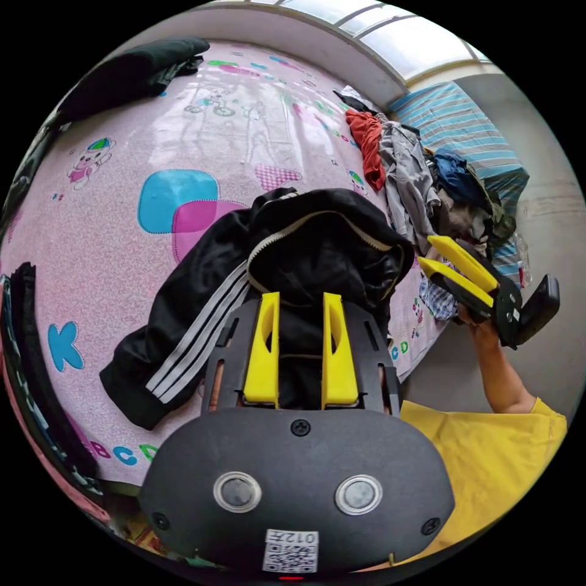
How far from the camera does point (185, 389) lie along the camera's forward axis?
0.177 metres

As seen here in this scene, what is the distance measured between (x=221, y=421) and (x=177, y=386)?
0.625 ft

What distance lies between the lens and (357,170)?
452 mm

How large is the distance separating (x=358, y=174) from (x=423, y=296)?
55.7 cm

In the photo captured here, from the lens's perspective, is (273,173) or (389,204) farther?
(389,204)

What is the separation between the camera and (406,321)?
1.714 feet

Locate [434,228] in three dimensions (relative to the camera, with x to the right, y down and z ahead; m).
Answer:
(0.652, -0.329, 0.607)

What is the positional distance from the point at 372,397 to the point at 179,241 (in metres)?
0.278

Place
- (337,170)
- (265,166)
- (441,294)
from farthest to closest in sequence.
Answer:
1. (441,294)
2. (337,170)
3. (265,166)

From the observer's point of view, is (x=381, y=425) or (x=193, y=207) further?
(x=193, y=207)

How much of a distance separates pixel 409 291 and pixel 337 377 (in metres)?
0.634

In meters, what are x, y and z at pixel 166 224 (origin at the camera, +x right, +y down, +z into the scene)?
(-0.191, -0.110, 0.197)

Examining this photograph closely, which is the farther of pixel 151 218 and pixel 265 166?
pixel 265 166

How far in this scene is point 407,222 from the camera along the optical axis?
53.5 cm

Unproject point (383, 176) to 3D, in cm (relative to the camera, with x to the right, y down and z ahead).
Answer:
(31.5, -43.7, 47.1)

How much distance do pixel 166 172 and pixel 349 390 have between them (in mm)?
368

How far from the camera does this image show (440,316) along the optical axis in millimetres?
703

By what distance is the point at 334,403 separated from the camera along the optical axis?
61 mm

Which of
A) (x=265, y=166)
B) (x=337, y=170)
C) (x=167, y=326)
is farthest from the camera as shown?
(x=337, y=170)

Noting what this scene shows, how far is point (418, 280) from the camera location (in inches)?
24.27

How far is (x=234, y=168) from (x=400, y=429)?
385 mm

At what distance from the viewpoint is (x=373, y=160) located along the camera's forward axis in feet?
1.476

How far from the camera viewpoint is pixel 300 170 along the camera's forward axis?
0.327 m
